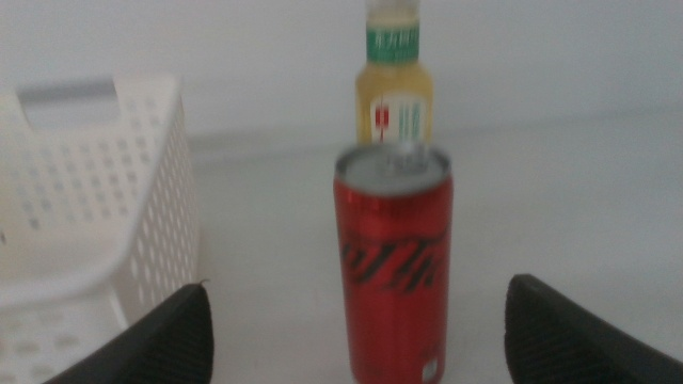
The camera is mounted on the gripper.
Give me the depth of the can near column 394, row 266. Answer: About 22.1 cm
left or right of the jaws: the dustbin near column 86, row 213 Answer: Left
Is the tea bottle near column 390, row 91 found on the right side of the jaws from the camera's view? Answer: Yes
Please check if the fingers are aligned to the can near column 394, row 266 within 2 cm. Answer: No
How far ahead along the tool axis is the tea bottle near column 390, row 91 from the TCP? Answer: About 27.1 cm
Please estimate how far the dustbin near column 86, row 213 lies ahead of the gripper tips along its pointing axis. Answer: About 28.9 cm
